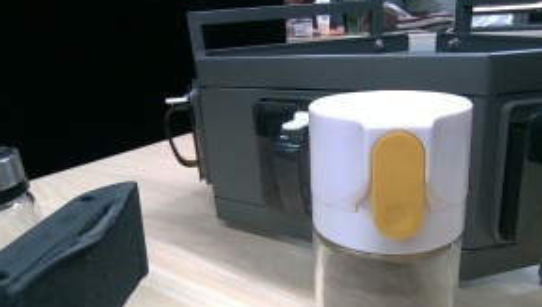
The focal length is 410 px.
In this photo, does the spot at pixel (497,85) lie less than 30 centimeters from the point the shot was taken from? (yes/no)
yes

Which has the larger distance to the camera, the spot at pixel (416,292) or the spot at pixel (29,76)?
spot at pixel (29,76)

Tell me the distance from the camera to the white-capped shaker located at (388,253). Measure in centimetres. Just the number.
13.2

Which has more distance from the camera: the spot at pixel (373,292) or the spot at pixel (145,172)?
spot at pixel (145,172)

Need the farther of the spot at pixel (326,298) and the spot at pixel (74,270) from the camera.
spot at pixel (326,298)

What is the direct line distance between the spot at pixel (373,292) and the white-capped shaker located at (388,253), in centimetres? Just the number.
1.9

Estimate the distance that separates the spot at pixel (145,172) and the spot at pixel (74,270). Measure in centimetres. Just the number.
45.2

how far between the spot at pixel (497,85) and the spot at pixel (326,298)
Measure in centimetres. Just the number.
13.0

